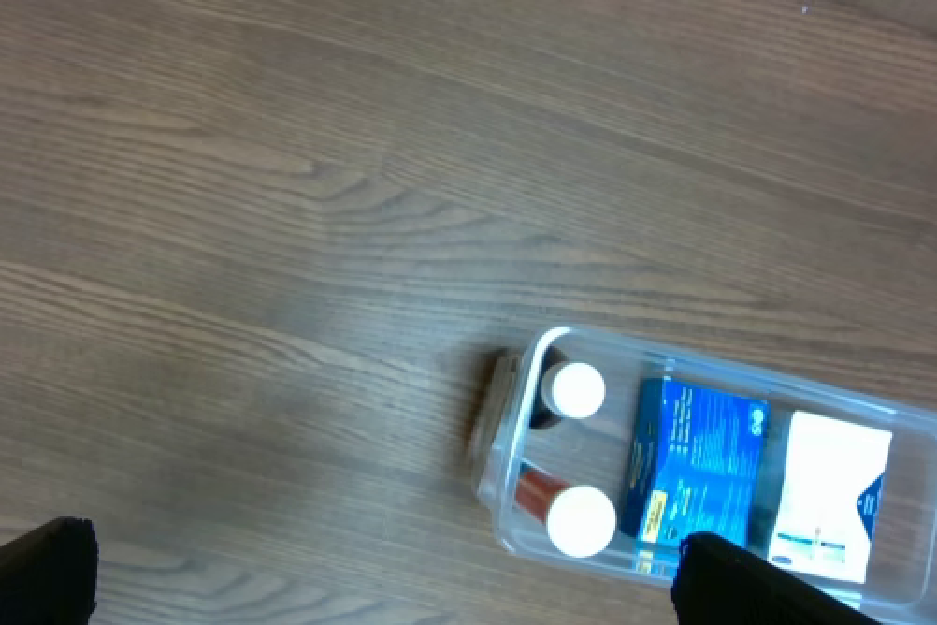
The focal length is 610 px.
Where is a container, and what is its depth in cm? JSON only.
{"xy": [919, 590], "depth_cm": 46.9}
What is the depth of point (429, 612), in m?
0.419
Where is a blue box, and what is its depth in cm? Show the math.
Pixel: (700, 423)
Edge pixels: (684, 537), (706, 389)
Span in pixels = √((706 − 684)² + (537 − 389)²) = 150 px
True span ≈ 10.2 cm
Distance = focal length × true span ÷ span in pixels = 610 × 10.2 ÷ 150 = 41.5 cm
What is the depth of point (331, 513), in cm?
41.3
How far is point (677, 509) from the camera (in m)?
0.405
